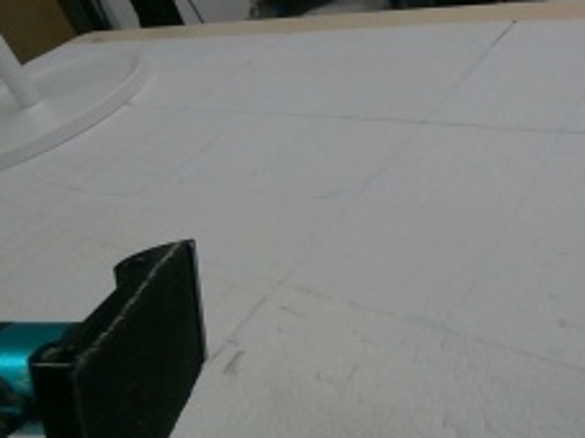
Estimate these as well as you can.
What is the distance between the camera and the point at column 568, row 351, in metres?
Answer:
0.155 m.
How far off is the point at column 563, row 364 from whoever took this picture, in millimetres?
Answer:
152 mm.
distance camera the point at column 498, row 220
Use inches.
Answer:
8.3 in.
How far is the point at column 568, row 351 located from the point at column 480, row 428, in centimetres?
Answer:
3.6 cm.
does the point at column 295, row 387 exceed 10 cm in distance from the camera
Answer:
Yes.
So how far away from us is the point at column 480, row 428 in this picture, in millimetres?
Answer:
146 mm.
